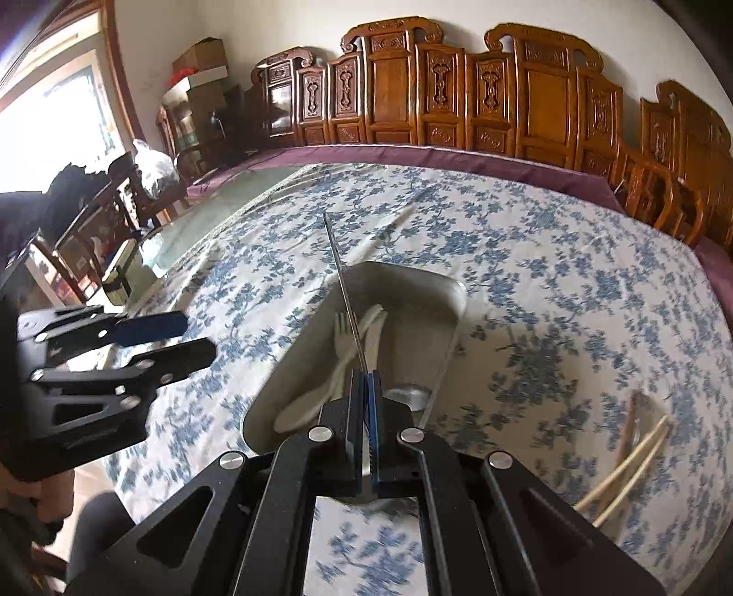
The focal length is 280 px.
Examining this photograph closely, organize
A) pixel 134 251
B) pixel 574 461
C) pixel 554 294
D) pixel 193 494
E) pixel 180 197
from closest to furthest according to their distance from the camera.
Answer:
pixel 193 494
pixel 574 461
pixel 554 294
pixel 134 251
pixel 180 197

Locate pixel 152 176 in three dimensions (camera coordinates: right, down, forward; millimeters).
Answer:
(-1334, -837, 1252)

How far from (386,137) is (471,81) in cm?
49.7

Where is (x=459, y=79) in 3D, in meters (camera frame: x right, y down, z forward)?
(0.400, -0.970, 0.846)

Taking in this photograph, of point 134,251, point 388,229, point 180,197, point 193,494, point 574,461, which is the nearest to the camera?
point 193,494

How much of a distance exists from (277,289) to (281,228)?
0.17 meters

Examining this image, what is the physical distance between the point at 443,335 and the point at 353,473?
0.22 metres

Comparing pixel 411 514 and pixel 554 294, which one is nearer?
pixel 411 514

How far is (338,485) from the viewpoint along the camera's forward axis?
6.6 cm

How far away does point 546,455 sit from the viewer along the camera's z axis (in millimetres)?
176

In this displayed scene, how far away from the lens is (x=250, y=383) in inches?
10.58

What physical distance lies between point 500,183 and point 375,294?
0.42 m

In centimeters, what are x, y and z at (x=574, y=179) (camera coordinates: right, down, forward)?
(77.8, -48.4, 75.0)

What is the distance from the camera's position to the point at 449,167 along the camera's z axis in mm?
862

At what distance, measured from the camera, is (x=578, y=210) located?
413mm

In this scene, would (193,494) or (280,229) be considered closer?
(193,494)

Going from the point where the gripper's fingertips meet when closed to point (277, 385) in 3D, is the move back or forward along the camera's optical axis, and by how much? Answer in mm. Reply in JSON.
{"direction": "forward", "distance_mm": 85}

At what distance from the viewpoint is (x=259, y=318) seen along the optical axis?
0.33m

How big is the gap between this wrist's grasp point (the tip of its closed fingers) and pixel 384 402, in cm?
3.2

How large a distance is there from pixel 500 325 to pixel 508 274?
0.287ft

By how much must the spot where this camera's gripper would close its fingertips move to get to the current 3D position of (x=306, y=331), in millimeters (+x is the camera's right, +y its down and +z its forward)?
(-51, -17, 110)

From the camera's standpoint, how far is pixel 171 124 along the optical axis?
1189 millimetres

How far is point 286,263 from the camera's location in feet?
1.31

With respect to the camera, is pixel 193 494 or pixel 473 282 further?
pixel 473 282

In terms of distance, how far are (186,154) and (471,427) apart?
1.83 meters

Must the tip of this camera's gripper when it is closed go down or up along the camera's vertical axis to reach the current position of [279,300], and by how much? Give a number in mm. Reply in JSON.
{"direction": "up", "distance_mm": 48}

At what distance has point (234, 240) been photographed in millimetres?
481
